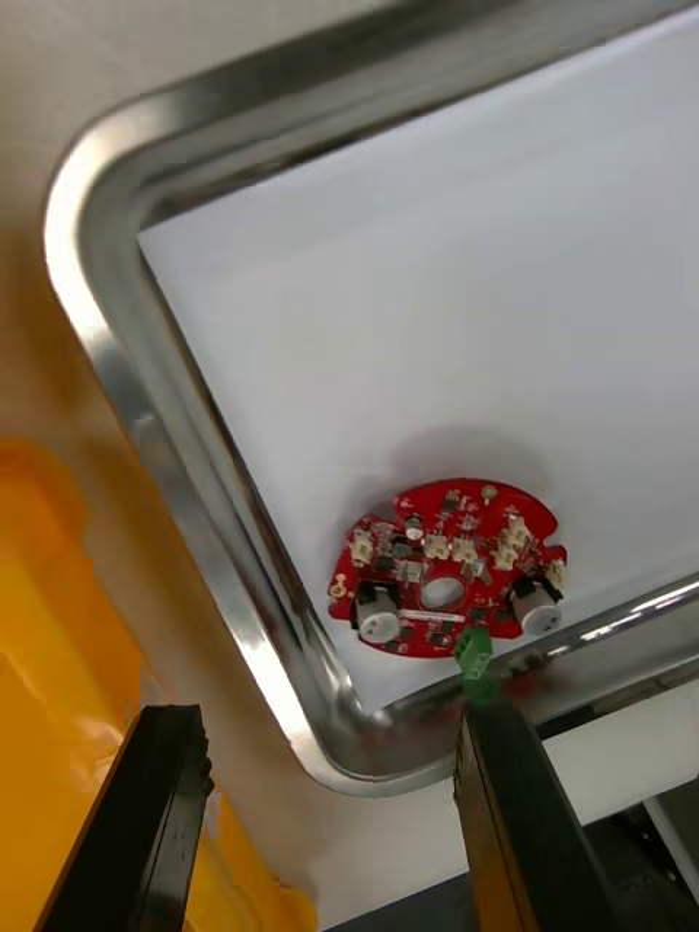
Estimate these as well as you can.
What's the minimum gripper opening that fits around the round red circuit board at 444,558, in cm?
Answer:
I'd estimate 8.5cm.
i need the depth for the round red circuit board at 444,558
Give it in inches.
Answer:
Roughly 8.5in.
